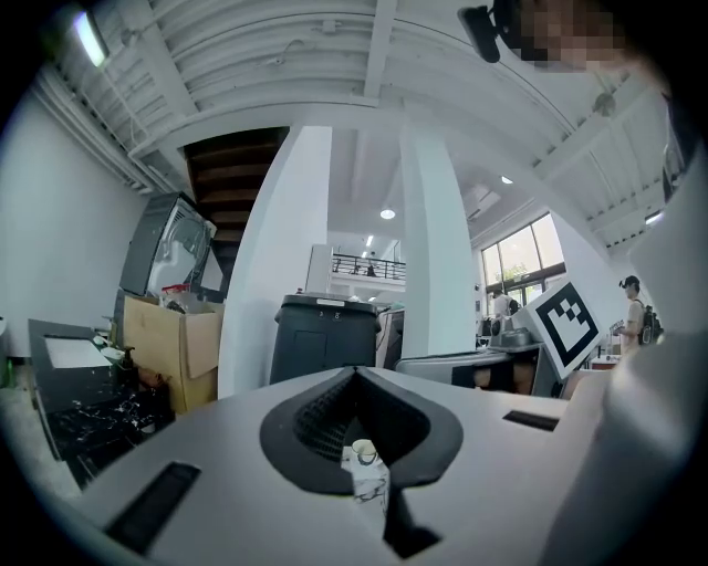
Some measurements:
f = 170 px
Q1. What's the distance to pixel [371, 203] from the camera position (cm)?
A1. 539.9 cm

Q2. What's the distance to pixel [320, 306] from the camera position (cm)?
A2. 81.7 cm

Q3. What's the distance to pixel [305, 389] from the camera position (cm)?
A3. 7.3 cm

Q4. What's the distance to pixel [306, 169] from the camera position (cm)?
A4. 137.1 cm

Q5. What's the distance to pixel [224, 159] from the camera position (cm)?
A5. 126.7 cm

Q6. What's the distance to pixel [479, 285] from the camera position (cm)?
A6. 599.9 cm

